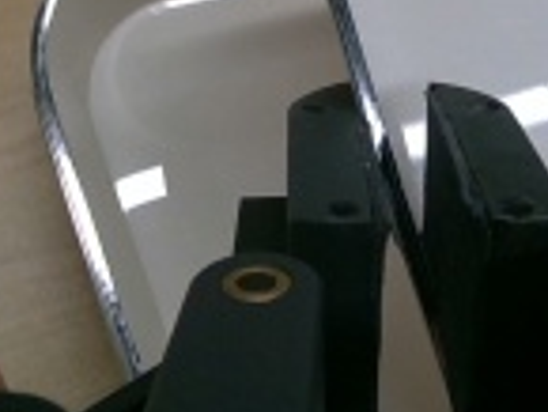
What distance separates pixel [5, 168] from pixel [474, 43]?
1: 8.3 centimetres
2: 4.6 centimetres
1
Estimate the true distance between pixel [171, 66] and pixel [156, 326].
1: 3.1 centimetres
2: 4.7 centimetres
2
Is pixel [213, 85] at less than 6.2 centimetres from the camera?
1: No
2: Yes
1
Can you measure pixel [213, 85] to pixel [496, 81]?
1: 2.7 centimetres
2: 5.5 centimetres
2
